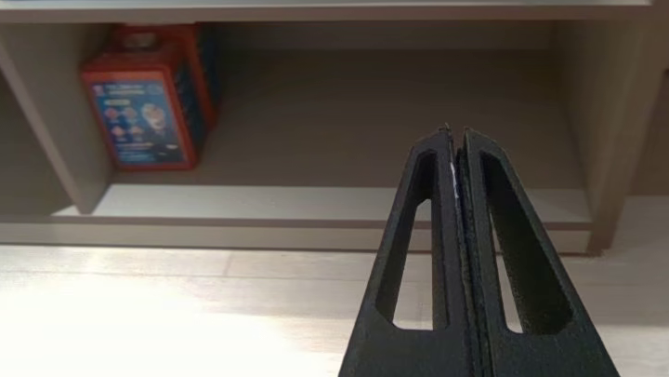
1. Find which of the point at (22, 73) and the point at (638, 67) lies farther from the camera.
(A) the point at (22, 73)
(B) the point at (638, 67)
(A) the point at (22, 73)
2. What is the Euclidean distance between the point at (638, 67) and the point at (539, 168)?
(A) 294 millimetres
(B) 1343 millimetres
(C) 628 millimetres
(A) 294 millimetres
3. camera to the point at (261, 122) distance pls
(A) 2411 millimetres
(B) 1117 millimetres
(B) 1117 millimetres
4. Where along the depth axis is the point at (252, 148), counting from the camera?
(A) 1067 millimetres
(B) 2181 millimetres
(A) 1067 millimetres
